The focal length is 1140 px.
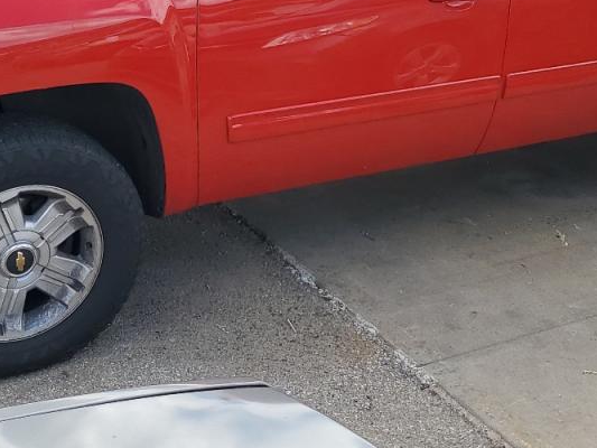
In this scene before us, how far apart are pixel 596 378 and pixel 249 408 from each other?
214cm

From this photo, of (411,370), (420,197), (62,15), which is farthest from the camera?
(420,197)

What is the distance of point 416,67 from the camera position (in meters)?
4.01

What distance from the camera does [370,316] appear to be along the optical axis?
4.21 m

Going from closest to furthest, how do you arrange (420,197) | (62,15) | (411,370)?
(62,15), (411,370), (420,197)

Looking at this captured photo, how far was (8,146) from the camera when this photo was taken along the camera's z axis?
10.9 ft

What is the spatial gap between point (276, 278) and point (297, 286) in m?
0.09

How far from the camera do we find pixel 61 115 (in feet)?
12.1

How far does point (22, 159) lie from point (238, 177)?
0.81 metres

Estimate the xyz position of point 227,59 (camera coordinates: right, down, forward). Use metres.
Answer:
(-0.22, -0.52, 3.60)

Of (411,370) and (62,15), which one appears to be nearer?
(62,15)

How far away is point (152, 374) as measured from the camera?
375 cm

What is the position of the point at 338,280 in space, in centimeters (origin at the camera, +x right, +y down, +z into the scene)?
(15, 21, 443)

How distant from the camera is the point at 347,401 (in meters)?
3.70

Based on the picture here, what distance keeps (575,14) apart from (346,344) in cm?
152

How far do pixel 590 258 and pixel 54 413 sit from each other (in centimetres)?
324

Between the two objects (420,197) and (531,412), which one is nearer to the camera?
(531,412)

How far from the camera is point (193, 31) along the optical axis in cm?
350

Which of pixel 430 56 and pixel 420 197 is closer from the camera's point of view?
pixel 430 56

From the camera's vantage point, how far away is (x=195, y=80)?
3562 mm

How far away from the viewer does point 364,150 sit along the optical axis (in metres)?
4.10

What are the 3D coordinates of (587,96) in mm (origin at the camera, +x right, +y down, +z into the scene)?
(1157, -511, 4577)

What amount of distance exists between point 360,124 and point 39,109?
1112 millimetres
